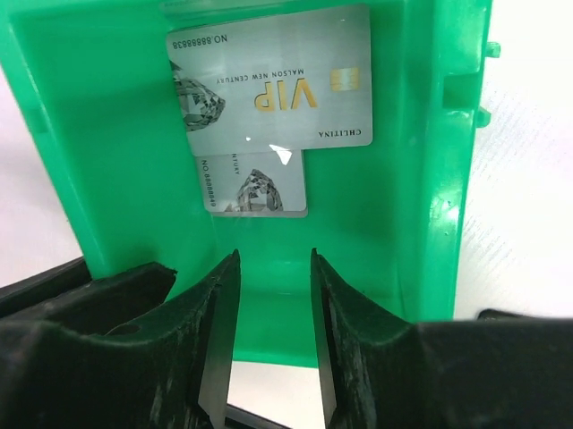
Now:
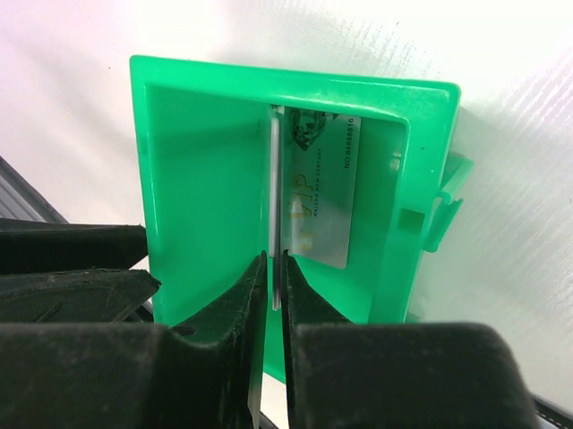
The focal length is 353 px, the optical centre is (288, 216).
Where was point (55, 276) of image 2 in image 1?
moved
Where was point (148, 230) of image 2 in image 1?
moved
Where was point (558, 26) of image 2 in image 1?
out of view
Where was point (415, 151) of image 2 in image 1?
moved
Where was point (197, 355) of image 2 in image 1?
on the gripper
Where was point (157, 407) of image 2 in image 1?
on the gripper
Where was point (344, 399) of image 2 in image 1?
on the gripper
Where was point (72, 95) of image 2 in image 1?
out of view
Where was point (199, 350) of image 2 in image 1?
on the gripper
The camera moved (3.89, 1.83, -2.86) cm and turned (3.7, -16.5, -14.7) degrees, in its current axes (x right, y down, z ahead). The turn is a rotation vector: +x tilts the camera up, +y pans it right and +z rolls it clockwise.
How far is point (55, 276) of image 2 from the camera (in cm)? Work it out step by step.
Same point in image 1: it moved, so can't triangulate
Depth by eye: about 13.1 cm
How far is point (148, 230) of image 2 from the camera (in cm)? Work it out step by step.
Same point in image 1: it moved, so can't triangulate
Depth by eye: about 16.0 cm
